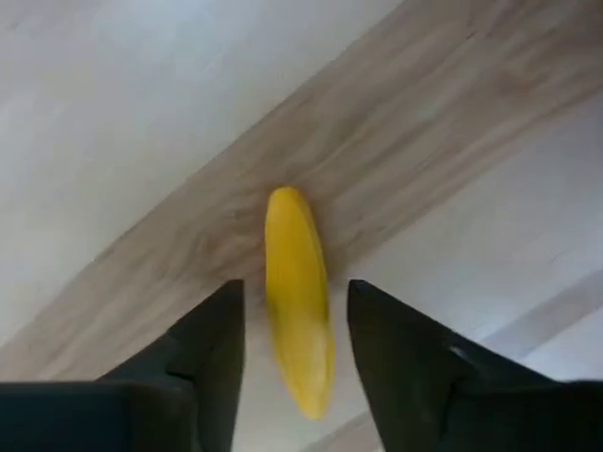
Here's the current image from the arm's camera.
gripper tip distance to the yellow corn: 0.3 in
